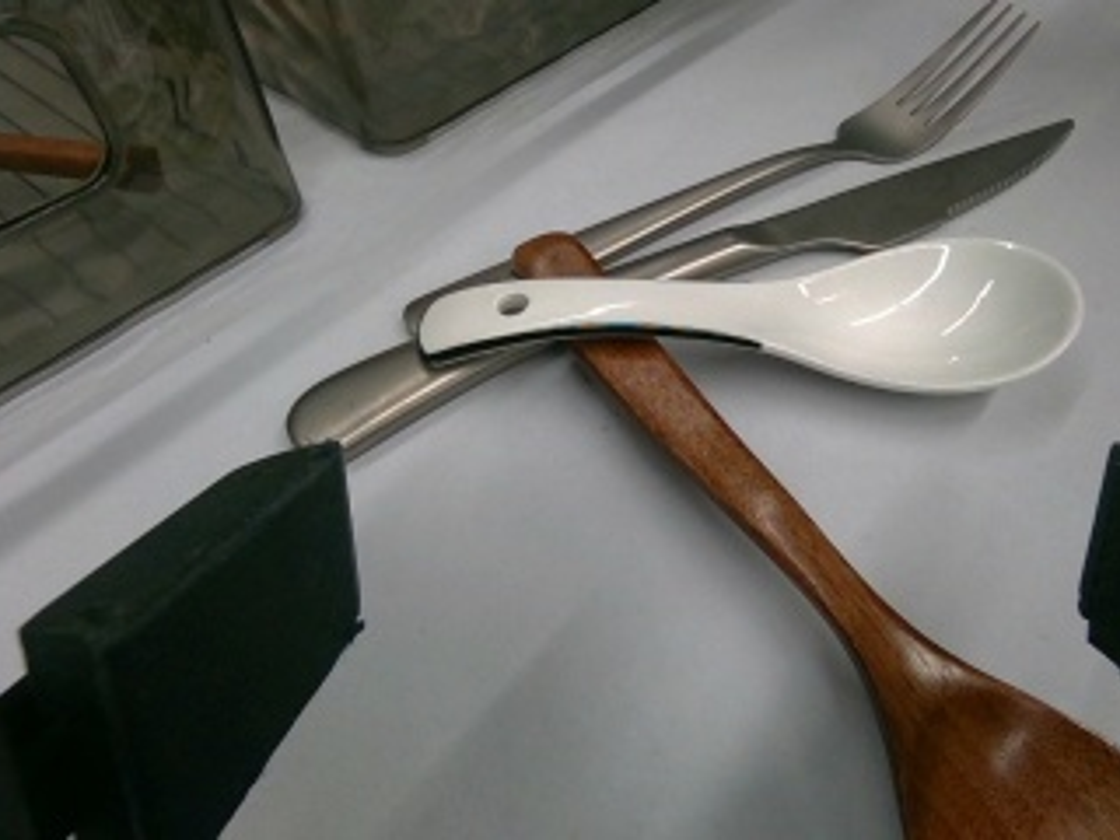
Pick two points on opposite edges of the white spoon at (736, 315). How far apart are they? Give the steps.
True span ≈ 13.2 cm
Edges: (425, 315), (1079, 315)
Span in the image = 1079 - 425 = 654 px
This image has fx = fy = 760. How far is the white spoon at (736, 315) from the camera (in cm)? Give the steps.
Distance = focal length × true span / span in the image = 760 × 13.2 / 654 = 15.3 cm
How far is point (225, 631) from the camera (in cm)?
6.2
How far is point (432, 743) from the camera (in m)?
0.118
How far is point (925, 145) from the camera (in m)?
0.217
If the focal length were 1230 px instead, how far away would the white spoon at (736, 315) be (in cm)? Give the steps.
Distance = focal length × true span / span in the image = 1230 × 13.2 / 654 = 24.8 cm
